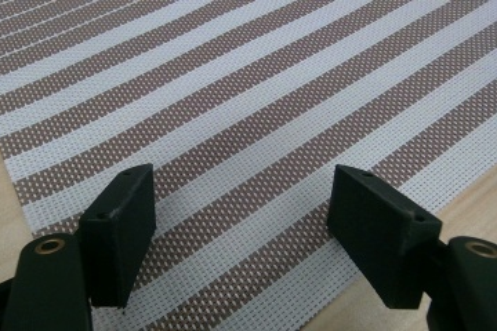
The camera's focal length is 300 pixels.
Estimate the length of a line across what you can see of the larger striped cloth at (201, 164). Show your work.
Actual span ≈ 19.5 cm
Edges: (6, 164), (493, 164)
Span in the image = 493 - 6 = 487 px
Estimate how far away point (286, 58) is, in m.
0.142
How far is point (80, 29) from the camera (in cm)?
15.1
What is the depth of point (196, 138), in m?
0.123
